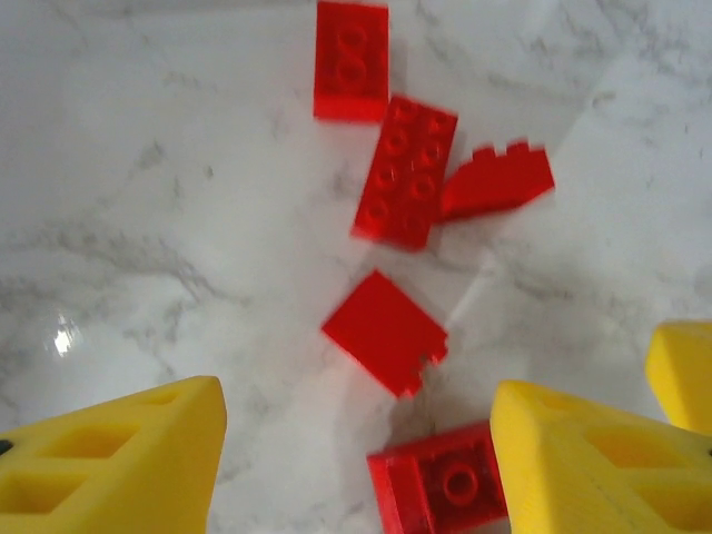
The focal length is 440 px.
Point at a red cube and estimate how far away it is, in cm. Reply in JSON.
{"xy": [384, 330], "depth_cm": 16.1}
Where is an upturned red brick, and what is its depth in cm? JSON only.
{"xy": [444, 487], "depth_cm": 16.4}
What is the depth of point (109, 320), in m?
0.180
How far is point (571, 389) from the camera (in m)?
0.199
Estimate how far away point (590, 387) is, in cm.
20.0
